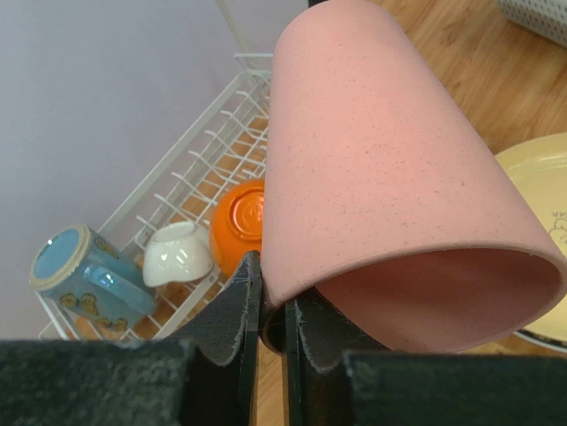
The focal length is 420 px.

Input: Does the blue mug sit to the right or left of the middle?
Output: Left
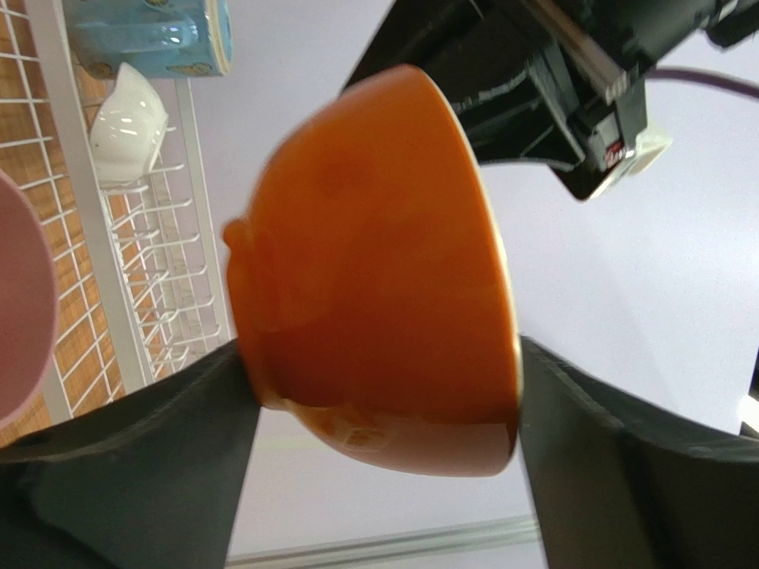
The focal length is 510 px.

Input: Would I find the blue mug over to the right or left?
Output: Left
